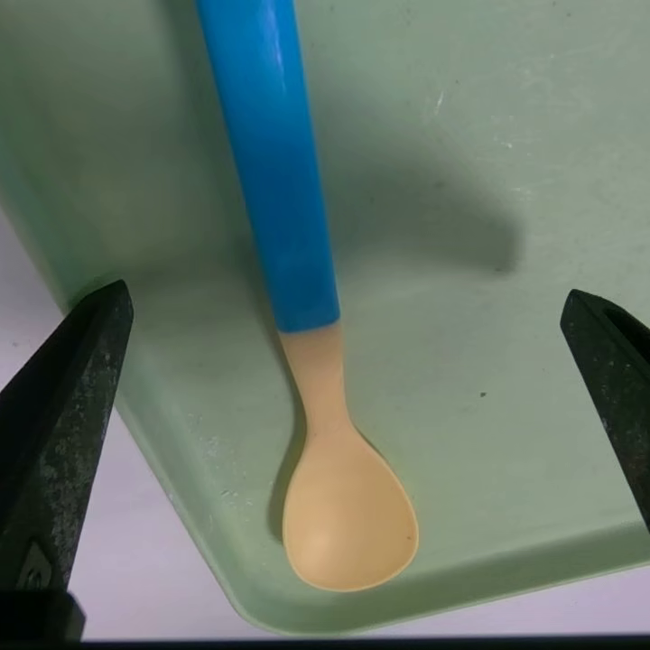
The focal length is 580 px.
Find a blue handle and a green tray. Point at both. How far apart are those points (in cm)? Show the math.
Blue handle: at (249, 25), depth ≈ 8.9 cm
Green tray: at (617, 150), depth ≈ 12.5 cm
Gap in the image plane ≈ 7.7 cm
Depth gap = 12.5 - 8.9 = 3.6 cm
Total distance = sqrt(gap in the image plane^2 + depth gap^2) = sqrt(7.7^2 + 3.6^2) = 8.5 cm
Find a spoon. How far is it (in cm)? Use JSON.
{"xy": [349, 515], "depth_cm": 17.4}
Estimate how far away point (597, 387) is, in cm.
11.0
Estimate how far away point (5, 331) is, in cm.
13.9
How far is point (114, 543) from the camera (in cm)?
18.6
